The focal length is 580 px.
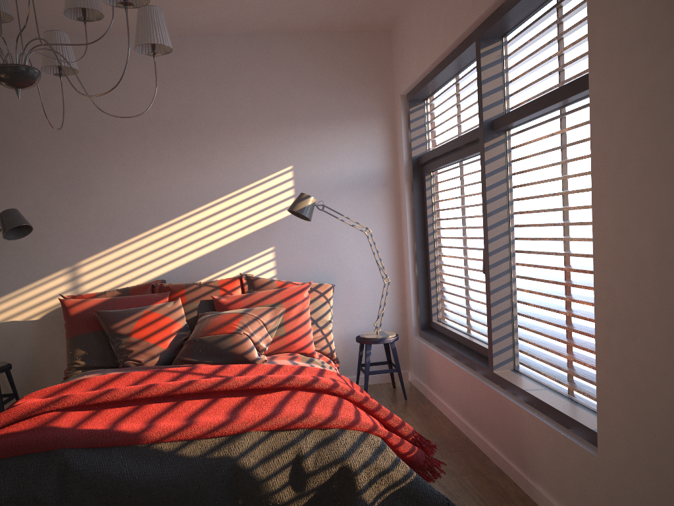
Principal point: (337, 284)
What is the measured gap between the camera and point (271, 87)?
15.3 feet

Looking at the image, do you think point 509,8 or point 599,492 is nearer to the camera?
point 599,492

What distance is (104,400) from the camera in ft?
8.93

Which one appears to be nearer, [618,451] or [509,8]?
[618,451]

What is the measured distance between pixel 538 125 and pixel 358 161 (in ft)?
7.12

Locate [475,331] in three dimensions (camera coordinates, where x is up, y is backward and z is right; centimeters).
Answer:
(-30, -385, 92)

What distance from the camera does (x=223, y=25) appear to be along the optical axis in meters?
4.40

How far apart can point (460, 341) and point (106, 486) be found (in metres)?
2.46

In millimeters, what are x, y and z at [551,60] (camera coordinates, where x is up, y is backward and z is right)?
(1011, -2630, 970)

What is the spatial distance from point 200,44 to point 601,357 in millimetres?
3831

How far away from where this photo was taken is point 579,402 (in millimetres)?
2621

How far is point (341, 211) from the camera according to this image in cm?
482

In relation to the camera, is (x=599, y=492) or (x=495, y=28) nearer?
(x=599, y=492)

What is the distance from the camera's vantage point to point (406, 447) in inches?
108

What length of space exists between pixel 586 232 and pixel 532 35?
1.03 meters

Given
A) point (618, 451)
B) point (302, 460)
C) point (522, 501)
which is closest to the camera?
point (618, 451)

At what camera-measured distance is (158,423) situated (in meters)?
2.65

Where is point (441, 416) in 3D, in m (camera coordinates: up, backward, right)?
(-0.90, -4.03, 0.72)

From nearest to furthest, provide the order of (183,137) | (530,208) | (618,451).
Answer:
(618,451) < (530,208) < (183,137)

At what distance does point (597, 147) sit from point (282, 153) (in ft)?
10.0

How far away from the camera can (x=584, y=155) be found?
95.8 inches

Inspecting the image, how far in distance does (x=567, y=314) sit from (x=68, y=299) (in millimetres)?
3280

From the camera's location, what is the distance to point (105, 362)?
3.89 m
